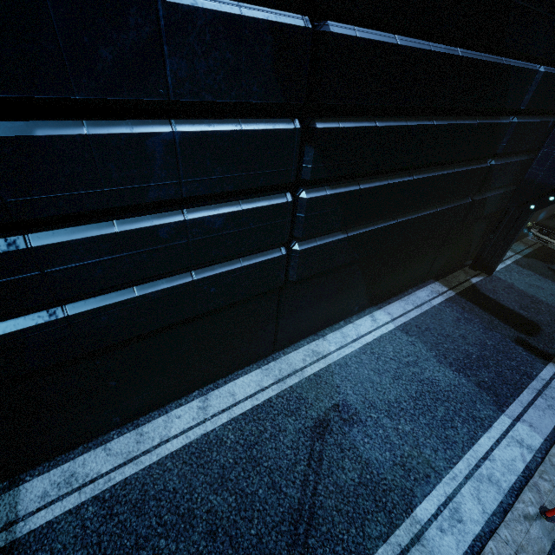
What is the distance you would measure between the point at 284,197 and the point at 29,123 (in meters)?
2.76

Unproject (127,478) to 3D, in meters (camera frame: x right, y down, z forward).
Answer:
(-2.44, 3.26, 4.51)

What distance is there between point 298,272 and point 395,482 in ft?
13.0

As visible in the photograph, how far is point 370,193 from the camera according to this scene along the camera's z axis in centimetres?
497

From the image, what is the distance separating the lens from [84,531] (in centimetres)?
398

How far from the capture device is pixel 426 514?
4.43 metres

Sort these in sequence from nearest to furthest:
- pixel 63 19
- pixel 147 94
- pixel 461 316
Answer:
pixel 63 19, pixel 147 94, pixel 461 316

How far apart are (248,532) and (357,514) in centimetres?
171

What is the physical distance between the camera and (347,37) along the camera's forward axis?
10.5ft

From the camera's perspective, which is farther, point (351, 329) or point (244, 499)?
point (351, 329)

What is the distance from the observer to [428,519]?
4387mm

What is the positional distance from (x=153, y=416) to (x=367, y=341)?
5.19 metres

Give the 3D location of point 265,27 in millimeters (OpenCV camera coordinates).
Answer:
(-114, -2437, 2703)

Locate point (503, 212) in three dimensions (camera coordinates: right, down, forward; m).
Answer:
(7.40, -2.14, 9.09)

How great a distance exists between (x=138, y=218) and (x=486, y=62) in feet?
20.1

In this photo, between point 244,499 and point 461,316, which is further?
point 461,316

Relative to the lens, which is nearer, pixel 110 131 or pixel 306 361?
pixel 110 131

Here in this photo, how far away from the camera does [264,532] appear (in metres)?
4.11

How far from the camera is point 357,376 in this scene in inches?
250

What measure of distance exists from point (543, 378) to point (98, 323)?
9429 millimetres

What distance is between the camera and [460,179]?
254 inches

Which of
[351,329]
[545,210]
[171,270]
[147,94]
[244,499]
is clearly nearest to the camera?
[147,94]

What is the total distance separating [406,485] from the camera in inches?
186
